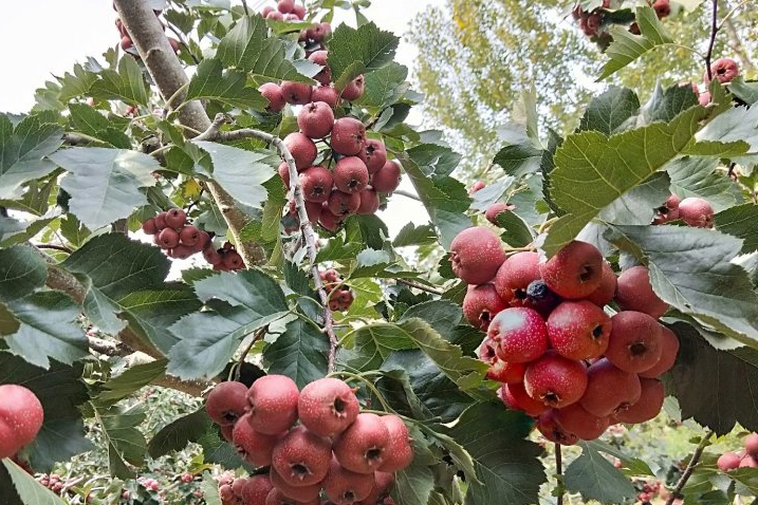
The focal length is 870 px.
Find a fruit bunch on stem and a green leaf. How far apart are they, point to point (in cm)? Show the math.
Fruit bunch on stem: pixel (567, 335), depth ≈ 33.8 cm
Green leaf: pixel (609, 170), depth ≈ 32.2 cm
Gap in the image plane ≈ 6.3 cm
Depth gap = 33.8 − 32.2 = 1.6 cm
Distance = √(gap in the image plane² + depth gap²) = √(6.3² + 1.6²) = 6.5 cm
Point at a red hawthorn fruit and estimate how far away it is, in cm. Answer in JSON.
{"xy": [13, 418], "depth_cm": 29.5}
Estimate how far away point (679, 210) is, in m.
0.395
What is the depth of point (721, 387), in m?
0.380
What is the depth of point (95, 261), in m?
0.392
